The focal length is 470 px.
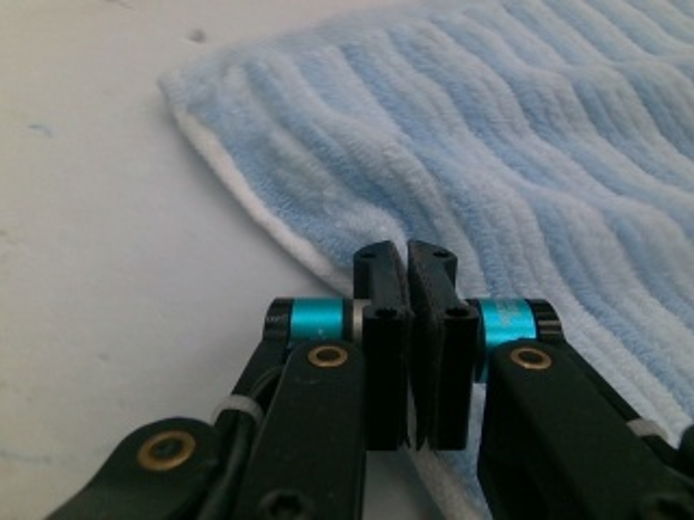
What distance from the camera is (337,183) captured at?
112mm

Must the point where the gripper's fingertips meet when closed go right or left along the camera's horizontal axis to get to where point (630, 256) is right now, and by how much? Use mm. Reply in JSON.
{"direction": "right", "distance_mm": 58}

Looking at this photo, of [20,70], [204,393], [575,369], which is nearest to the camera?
[575,369]

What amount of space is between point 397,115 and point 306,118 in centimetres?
2.8

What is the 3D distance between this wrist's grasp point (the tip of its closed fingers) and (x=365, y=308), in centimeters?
3.7

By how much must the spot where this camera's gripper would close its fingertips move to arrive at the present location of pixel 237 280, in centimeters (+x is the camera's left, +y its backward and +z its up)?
(3.8, -0.2, 0.2)

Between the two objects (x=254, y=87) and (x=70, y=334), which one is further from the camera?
(x=254, y=87)

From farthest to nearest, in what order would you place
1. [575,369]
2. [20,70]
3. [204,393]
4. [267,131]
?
[20,70]
[267,131]
[204,393]
[575,369]

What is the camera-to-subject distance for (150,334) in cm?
10.7

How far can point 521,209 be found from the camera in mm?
114

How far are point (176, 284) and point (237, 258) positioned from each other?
16 millimetres

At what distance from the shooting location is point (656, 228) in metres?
0.12

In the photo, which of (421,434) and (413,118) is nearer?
(421,434)

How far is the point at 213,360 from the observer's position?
0.10m

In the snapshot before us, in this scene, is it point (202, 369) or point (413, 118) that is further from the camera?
point (413, 118)

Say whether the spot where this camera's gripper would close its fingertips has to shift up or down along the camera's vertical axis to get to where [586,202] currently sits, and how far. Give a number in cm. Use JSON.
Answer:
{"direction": "up", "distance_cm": 2.3}

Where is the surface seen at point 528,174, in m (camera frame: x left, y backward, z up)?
(-0.050, -0.129, 0.024)

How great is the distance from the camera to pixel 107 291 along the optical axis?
11.1cm

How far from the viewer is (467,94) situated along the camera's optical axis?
0.14m

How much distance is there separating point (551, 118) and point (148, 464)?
0.476 ft

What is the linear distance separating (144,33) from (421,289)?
13.8 cm

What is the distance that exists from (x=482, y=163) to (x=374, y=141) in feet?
0.11

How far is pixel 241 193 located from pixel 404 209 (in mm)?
39

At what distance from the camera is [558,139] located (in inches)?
5.71

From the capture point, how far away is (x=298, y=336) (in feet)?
0.26

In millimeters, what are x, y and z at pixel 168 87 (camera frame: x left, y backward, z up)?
(55, -144, 53)

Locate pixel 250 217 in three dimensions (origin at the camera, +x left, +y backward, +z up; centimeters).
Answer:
(2.4, -11.7, 1.0)
